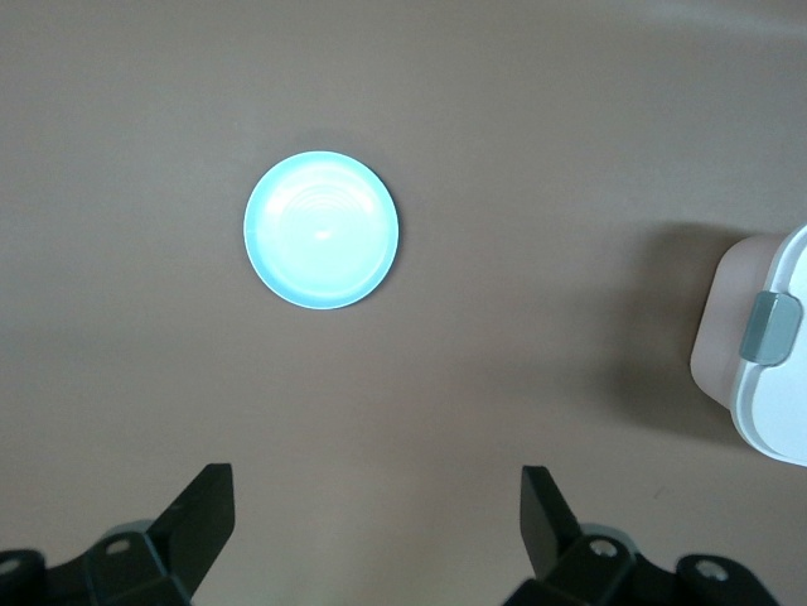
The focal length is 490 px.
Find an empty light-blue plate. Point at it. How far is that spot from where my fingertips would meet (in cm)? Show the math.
Where the fingertips would meet: at (376, 493), depth ≈ 16.4 cm
Empty light-blue plate: at (322, 230), depth ≈ 58.8 cm
Forward = object depth − fingertip depth = 58.8 − 16.4 = 42.4 cm
Right of the fingertips ≈ -9.2 cm
Down from the fingertips ≈ -15.6 cm
Straight-line distance = √(forward² + right² + down²) = √(42.4² + (-9.2)² + (-15.6)²) = 46.1 cm
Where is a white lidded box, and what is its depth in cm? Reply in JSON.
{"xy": [776, 366], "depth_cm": 43.7}
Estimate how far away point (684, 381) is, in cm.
60.0
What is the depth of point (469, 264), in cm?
59.3
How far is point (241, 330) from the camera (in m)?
0.62
